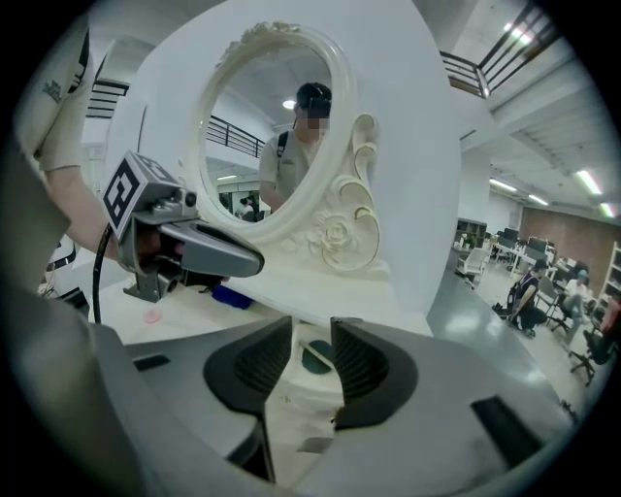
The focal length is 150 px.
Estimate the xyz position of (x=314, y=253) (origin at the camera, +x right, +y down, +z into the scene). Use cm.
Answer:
(0.9, 1.9, 32.2)

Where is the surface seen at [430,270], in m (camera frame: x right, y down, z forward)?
(0.284, 0.060, 0.288)

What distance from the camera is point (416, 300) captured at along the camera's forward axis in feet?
1.026

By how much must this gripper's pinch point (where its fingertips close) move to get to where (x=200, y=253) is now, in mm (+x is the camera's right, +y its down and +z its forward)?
(-93, -45, 7)

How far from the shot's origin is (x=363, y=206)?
0.264 metres

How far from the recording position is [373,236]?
0.885 ft

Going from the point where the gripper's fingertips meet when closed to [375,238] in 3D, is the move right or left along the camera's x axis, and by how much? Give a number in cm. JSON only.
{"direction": "right", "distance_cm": 13.1}

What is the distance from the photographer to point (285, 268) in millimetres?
351

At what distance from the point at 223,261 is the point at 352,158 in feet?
0.874

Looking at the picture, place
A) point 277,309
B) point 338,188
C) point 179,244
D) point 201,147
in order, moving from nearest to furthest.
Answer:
1. point 179,244
2. point 277,309
3. point 338,188
4. point 201,147

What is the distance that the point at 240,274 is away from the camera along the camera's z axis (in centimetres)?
13.7

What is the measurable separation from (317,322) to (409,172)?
0.320m

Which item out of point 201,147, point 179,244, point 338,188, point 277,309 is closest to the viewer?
point 179,244

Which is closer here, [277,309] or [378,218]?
[277,309]

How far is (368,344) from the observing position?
0.066m

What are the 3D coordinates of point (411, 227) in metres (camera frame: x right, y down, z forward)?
(0.212, -0.037, 0.270)

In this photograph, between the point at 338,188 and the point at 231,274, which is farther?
the point at 338,188

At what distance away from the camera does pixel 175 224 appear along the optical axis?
11.4cm

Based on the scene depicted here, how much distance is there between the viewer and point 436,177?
233mm

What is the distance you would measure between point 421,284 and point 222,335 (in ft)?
1.307

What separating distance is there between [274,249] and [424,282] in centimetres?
38.0

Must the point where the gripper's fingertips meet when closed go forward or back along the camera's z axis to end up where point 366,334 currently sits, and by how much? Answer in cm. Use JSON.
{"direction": "back", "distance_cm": 3.1}

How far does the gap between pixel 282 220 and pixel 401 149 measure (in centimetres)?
28.5

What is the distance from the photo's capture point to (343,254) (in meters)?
0.297

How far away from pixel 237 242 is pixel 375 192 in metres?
0.251

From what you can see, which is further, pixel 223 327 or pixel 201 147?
pixel 201 147

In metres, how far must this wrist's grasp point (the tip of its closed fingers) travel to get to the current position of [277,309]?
0.134
